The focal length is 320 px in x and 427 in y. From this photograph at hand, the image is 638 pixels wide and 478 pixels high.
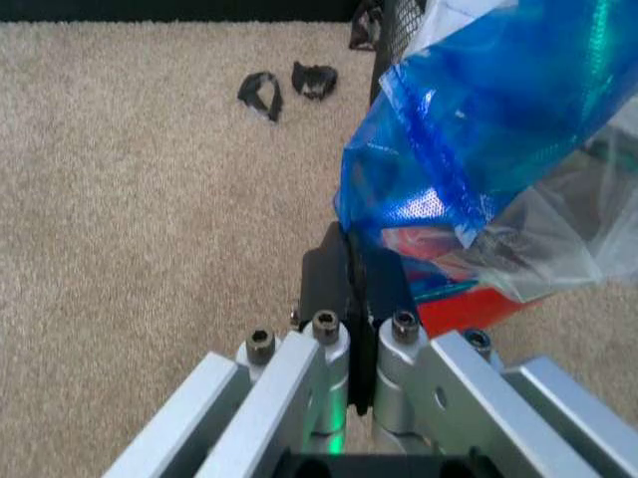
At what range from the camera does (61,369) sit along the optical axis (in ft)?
0.976

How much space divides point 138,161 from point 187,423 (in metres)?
0.393

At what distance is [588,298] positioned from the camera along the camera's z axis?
1.280 ft

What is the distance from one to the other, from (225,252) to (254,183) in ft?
0.252

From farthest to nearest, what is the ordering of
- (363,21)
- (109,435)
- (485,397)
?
(363,21)
(109,435)
(485,397)

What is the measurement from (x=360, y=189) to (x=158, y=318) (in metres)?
0.281

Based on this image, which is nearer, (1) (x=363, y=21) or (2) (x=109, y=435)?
(2) (x=109, y=435)

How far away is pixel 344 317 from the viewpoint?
96mm

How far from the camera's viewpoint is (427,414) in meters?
0.081

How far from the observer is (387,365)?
87 millimetres

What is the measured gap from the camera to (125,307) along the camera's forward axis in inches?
12.85

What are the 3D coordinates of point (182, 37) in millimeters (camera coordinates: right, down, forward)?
(-200, -224, 472)

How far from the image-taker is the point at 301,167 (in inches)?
16.39

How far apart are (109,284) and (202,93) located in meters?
0.222

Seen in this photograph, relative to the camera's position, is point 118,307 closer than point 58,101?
Yes

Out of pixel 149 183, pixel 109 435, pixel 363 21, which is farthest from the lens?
pixel 363 21

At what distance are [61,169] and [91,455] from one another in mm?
248

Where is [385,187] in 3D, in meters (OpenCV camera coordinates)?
(0.024, -0.014, 0.118)

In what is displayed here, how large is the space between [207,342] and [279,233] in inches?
4.70

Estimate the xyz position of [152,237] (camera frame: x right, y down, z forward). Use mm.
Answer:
(-185, -2, 357)

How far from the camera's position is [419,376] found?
0.268 ft

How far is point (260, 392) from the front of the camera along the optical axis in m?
0.068

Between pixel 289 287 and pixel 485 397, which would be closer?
pixel 485 397
